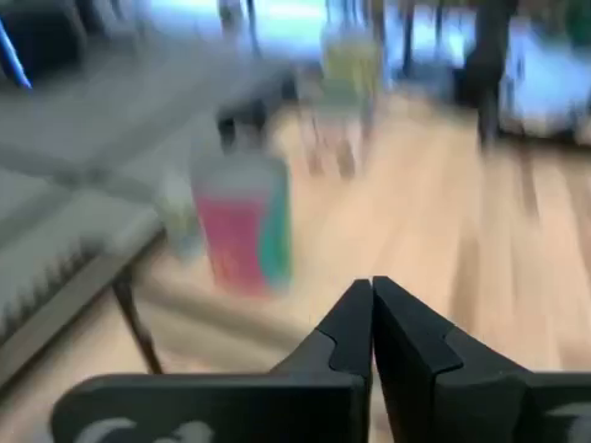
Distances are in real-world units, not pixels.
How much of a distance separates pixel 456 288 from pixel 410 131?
20.6 centimetres

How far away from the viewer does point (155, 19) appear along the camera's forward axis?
4.296 metres

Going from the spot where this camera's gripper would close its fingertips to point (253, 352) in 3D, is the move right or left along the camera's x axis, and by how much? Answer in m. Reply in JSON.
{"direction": "left", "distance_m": 0.063}

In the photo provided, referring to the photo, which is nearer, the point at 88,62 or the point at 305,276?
the point at 305,276

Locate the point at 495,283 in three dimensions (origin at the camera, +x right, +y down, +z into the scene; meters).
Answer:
(0.251, 0.078, 0.476)

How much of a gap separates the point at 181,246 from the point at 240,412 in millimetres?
493

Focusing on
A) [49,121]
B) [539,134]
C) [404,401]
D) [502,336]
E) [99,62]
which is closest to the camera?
[404,401]

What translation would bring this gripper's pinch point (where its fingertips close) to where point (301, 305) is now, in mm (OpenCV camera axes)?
(-13, 76, 349)

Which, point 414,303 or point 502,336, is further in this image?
point 502,336

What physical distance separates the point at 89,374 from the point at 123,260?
147mm

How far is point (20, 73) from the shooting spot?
2929mm

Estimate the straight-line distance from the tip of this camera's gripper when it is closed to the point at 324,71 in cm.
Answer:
36.9

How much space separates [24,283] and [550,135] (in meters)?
1.815

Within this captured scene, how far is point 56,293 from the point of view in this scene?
469 millimetres

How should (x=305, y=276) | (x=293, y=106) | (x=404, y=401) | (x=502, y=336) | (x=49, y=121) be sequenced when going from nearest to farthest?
(x=404, y=401)
(x=502, y=336)
(x=305, y=276)
(x=293, y=106)
(x=49, y=121)

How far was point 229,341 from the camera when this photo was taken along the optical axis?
42.4 centimetres

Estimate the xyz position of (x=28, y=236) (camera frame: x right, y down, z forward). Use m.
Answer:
(-1.148, 0.067, 1.825)

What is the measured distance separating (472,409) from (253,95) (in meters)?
3.079

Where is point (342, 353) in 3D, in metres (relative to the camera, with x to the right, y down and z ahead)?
(0.008, 0.021, 0.064)

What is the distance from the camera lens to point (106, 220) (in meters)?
1.904

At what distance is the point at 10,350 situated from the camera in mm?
409

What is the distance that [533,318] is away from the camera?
0.433 metres

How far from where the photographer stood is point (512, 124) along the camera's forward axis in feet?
2.489

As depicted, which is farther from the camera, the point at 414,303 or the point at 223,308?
the point at 223,308

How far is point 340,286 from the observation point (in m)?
0.478

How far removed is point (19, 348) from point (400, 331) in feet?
1.485

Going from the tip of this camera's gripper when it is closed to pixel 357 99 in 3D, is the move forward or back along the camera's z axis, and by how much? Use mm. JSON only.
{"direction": "forward", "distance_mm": 317}
